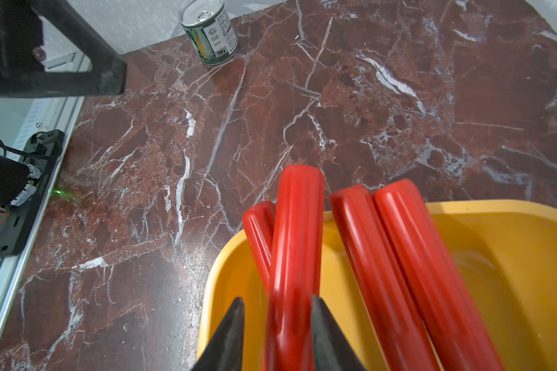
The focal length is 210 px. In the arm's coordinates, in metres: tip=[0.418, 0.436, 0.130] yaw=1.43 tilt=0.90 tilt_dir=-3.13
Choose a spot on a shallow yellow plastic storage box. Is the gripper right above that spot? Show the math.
Shallow yellow plastic storage box: pixel (512, 242)
Going straight down, the gripper lands at: (277, 305)
Error right in the image: about 0.154 m
Error up in the image: about 0.035 m
Image right, in the arm's axes = (cos(yaw), sin(yaw)) = (cos(1.43), sin(1.43)) = (0.140, 0.990)
Image up, in the arm's axes = (-sin(yaw), cos(yaw)) = (-0.990, 0.140)
Move = error right * image right + error up * image up = 0.154 * (0.140, 0.990) + 0.035 * (-0.990, 0.140) = (-0.013, 0.157) m
Goal = tip + move = (0.418, 0.436) + (-0.013, 0.157) = (0.405, 0.593) m
Distance to move = sqrt((-0.013)^2 + 0.157^2) = 0.158 m
Lined up (within 0.02 m)? 0.158 >= 0.02, so no
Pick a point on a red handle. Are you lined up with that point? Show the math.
Red handle: pixel (459, 334)
Going straight down, the gripper lands at: (277, 305)
Error right in the image: about 0.084 m
Error up in the image: about -0.011 m
Image right, in the arm's axes = (cos(yaw), sin(yaw)) = (cos(1.43), sin(1.43)) = (0.140, 0.990)
Image up, in the arm's axes = (-sin(yaw), cos(yaw)) = (-0.990, 0.140)
Move = error right * image right + error up * image up = 0.084 * (0.140, 0.990) + (-0.011) * (-0.990, 0.140) = (0.023, 0.082) m
Goal = tip + move = (0.418, 0.436) + (0.023, 0.082) = (0.441, 0.518) m
Distance to move = sqrt(0.023^2 + 0.082^2) = 0.085 m
Lined up (within 0.02 m)? 0.085 >= 0.02, so no
